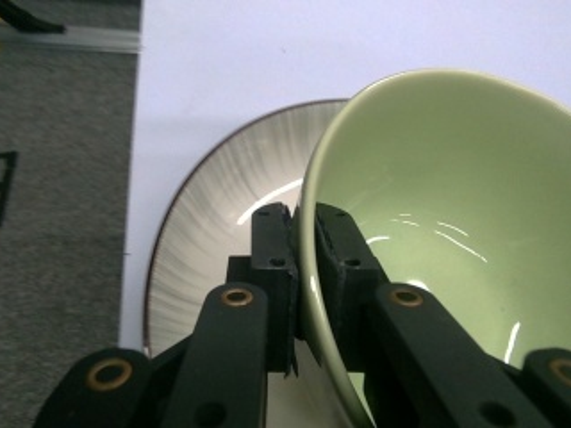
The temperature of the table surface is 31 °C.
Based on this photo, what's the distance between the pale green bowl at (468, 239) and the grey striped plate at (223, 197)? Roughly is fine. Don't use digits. Nine centimetres
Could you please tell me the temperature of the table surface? 31 °C
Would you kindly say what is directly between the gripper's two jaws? The rim of the green bowl
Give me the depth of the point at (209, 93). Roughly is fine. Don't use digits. Twenty centimetres
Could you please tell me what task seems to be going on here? The gripper is holding a green bowl by its rim, apparently to place it on or lift it off a plate.
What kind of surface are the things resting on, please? A white tabletop
